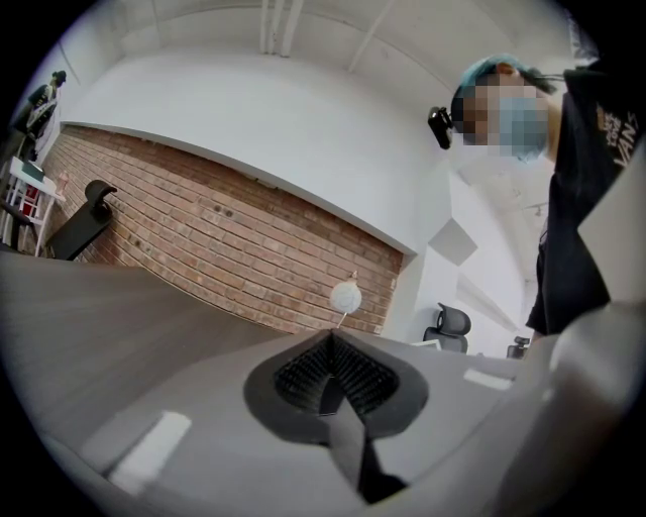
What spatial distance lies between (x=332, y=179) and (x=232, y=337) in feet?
2.656

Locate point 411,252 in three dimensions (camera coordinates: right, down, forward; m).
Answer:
(0.536, -0.028, 0.866)

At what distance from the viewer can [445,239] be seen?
2.531 feet

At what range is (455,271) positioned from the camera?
0.872 meters

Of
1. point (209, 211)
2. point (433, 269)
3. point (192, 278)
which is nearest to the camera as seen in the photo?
point (192, 278)

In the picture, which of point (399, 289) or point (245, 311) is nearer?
point (245, 311)

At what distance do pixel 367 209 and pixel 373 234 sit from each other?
0.500ft

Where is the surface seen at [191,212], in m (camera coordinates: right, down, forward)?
(-0.671, -0.227, 0.606)

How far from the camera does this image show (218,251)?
640mm

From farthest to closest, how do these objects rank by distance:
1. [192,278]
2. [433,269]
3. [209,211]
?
[433,269] > [209,211] > [192,278]

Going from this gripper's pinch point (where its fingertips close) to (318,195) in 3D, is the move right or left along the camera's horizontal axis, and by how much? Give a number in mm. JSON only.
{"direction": "left", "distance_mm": 36}

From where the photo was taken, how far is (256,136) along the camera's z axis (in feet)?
2.008

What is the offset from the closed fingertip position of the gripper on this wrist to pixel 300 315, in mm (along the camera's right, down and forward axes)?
(-130, 239, 622)

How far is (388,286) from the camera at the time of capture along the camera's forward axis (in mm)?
911

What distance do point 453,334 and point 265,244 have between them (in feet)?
3.705

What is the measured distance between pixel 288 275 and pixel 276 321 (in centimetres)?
23.7

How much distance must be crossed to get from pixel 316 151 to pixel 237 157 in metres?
0.393

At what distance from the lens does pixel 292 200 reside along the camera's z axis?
2.550ft

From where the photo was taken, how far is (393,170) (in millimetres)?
867

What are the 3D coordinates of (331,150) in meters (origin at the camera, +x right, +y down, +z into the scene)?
(0.039, -0.586, 0.735)

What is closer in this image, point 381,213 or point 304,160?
point 304,160

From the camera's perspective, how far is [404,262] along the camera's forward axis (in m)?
0.934

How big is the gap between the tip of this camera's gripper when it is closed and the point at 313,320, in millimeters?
699

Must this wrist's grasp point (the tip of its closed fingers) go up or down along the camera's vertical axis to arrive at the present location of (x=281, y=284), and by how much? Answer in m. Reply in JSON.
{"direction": "down", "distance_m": 0.077}

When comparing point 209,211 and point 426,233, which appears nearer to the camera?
point 209,211

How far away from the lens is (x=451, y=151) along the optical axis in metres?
0.878

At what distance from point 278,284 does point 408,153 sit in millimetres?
1297
